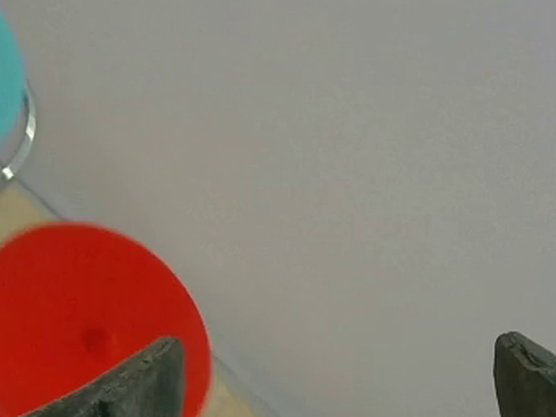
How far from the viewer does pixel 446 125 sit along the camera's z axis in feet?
1.31

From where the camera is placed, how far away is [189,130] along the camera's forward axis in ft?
1.58

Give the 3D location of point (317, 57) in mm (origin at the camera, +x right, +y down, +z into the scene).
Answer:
(25, -93, 406)

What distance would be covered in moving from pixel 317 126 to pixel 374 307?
176 millimetres

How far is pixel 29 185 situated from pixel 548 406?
1.780 feet

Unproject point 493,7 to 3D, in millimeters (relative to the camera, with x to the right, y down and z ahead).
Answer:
(117, -109, 345)

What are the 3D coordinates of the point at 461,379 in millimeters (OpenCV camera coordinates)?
(165, 153, 548)

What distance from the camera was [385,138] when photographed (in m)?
0.42

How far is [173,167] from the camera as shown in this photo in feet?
1.68

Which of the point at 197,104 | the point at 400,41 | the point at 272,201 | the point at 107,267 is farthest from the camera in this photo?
the point at 272,201

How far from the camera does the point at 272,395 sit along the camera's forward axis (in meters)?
0.67

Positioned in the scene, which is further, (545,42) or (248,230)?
(248,230)

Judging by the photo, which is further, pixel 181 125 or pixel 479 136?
pixel 181 125

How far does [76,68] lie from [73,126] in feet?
0.18

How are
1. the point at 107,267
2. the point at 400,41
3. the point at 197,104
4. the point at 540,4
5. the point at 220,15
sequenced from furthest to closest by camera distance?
the point at 197,104 > the point at 220,15 > the point at 400,41 > the point at 540,4 > the point at 107,267

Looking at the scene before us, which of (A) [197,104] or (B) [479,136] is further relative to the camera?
(A) [197,104]

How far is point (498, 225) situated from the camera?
1.412 ft

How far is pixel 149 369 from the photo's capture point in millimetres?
125

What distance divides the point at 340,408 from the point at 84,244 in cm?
50.7

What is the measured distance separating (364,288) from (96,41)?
27.2 centimetres

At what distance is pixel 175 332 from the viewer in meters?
0.20

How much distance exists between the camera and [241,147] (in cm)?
47.4

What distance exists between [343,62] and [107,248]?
24.4cm
